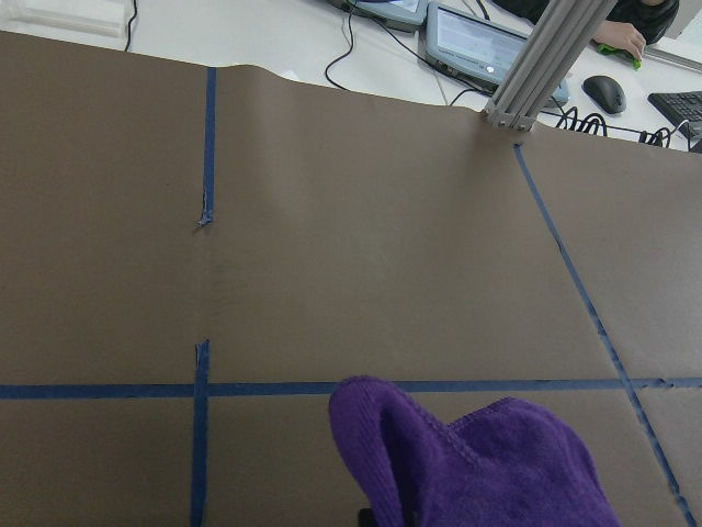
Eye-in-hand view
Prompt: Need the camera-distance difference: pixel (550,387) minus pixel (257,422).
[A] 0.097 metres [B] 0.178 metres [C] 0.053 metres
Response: A

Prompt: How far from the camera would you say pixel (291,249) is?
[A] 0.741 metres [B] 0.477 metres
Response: B

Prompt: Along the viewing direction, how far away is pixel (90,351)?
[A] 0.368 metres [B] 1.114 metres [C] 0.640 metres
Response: A

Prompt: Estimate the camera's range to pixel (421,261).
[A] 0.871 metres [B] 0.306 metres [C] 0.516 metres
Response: C

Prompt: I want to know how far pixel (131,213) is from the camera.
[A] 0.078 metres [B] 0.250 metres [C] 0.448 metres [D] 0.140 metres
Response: C

